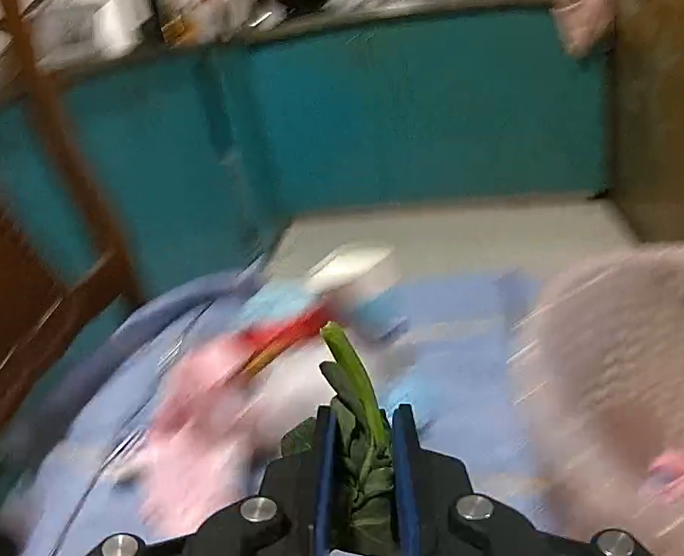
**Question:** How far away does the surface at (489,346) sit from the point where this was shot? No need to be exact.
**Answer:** 34 centimeters

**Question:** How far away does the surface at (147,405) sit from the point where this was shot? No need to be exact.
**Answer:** 37 centimeters

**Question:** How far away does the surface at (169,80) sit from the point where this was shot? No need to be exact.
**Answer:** 111 centimeters

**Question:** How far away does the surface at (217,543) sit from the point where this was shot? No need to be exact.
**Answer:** 6 centimeters

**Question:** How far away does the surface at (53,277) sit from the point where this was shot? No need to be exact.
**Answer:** 38 centimeters

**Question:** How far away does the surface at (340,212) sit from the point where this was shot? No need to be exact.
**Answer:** 182 centimeters

